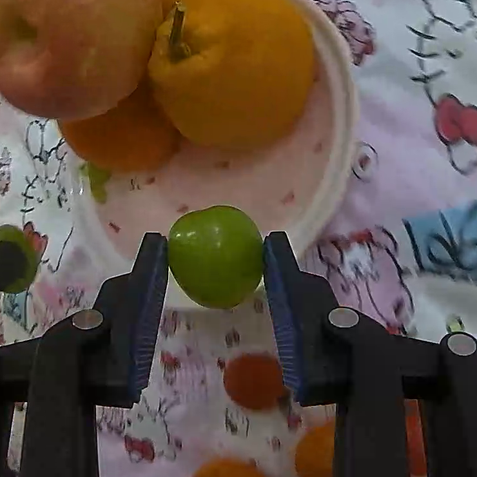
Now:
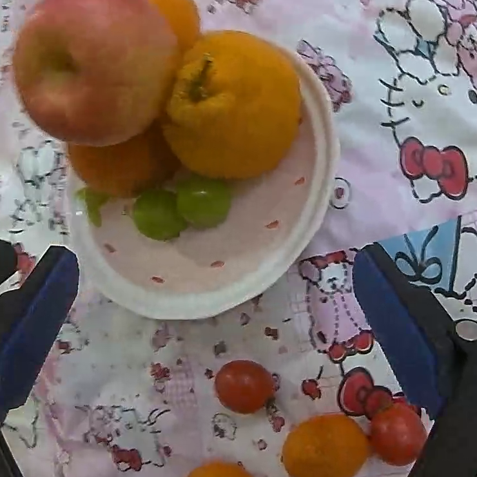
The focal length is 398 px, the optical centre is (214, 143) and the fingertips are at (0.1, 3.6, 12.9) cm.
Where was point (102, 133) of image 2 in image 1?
[78, 103]
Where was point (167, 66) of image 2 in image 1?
[146, 23]
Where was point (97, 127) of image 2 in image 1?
[69, 97]
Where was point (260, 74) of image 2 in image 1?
[254, 25]
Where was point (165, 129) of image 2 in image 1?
[156, 93]
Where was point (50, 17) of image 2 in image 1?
out of view
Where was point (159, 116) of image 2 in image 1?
[144, 80]
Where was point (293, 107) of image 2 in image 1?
[304, 62]
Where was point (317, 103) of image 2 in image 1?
[335, 56]
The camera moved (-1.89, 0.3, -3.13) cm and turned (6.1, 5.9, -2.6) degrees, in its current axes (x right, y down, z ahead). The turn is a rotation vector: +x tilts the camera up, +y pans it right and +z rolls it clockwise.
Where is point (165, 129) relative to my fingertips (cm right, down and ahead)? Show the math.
Match in image 1: (156, 93)
Lens distortion: small
With the camera's turn undone = (156, 93) rotated by (-6.1, -5.9, 2.6) degrees = (115, 132)
Parallax in x = 115 − 165 = -50 px
Pixels from centre = 115 − 214 = -99 px
Depth = (focal length × move right − pixels from centre × move ahead) ÷ parallax = (398 × (-1.89) − (-99) × (-3.13)) ÷ (-50) = (-752.22 − 309.87) ÷ (-50) = -1062.09 ÷ (-50) = 21.2 cm
Right of the camera = (x − centre x) × depth ÷ focal length = (165 − 214) × 21.2 ÷ 398 = -2.6 cm
Down from the camera = (y − centre y) × depth ÷ focal length = (129 − 143) × 21.2 ÷ 398 = -0.7 cm
Offset = (right, down, depth) − fingertips = (-2.6, -0.7, 21.2) − (0.1, 3.6, 12.9) = (-2.7, -4.3, 8.3) cm
Between the fingers? no
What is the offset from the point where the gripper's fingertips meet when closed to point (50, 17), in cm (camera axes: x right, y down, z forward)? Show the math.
Match in image 1: out of view, so can't triangulate
Depth ≈ 15.8 cm
Right of the camera ≈ -7.2 cm
Down from the camera ≈ -5.6 cm
Offset = (right, down, depth) − fingertips = (-7.2, -5.6, 15.8) − (0.1, 3.6, 12.9) = (-7.3, -9.2, 2.9) cm
Between the fingers? no
